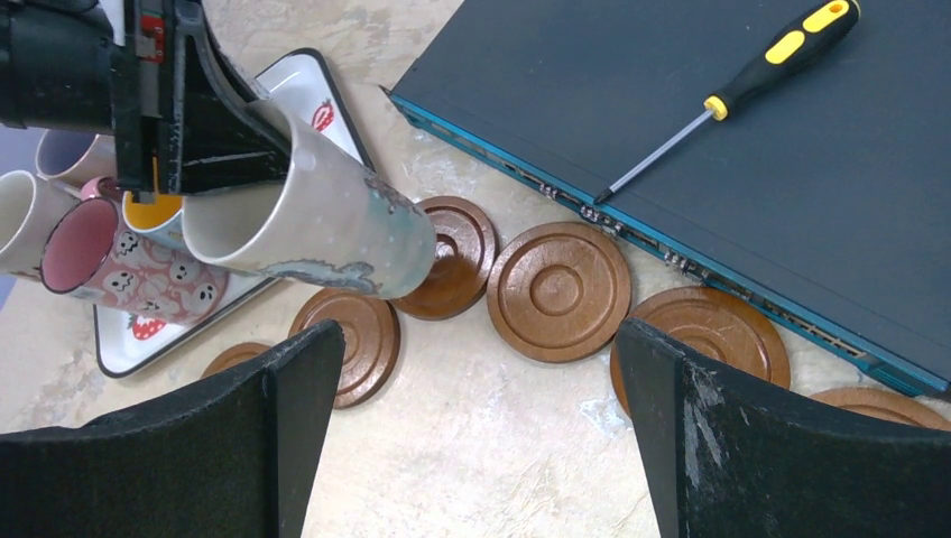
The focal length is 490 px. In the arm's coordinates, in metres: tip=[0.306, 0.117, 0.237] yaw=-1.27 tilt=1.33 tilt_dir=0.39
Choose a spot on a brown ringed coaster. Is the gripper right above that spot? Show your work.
Brown ringed coaster: pixel (560, 277)
Spot straight below the gripper: (592, 420)
Gap right in the image ≈ -0.013 m
Gap up in the image ≈ 0.104 m
Image right, in the arm's axes = (cos(yaw), sin(yaw)) = (cos(-1.27), sin(-1.27)) = (0.296, -0.955)
Image up, in the arm's axes = (-sin(yaw), cos(yaw)) = (0.955, 0.296)
Move = gap right × image right + gap up × image up = -0.013 × (0.296, -0.955) + 0.104 × (0.955, 0.296) = (0.095, 0.043) m
Target = tip + move = (0.306, 0.117) + (0.095, 0.043) = (0.401, 0.160) m
Length of the move = √(0.095² + 0.043²) = 0.104 m
Lined up (within 0.02 m)? 0.104 ≥ 0.02, so no
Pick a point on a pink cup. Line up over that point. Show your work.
Pink cup: pixel (107, 268)
Spot straight below the gripper: (592, 420)
Gap right in the image ≈ -0.350 m
Gap up in the image ≈ 0.116 m
Image right, in the arm's axes = (cos(yaw), sin(yaw)) = (cos(-1.27), sin(-1.27)) = (0.296, -0.955)
Image up, in the arm's axes = (-sin(yaw), cos(yaw)) = (0.955, 0.296)
Move = gap right × image right + gap up × image up = -0.350 × (0.296, -0.955) + 0.116 × (0.955, 0.296) = (0.007, 0.369) m
Target = tip + move = (0.306, 0.117) + (0.007, 0.369) = (0.313, 0.486) m
Length of the move = √(0.007² + 0.369²) = 0.369 m
Lined up before moving (within 0.02 m)? 0.369 ≥ 0.02, so no
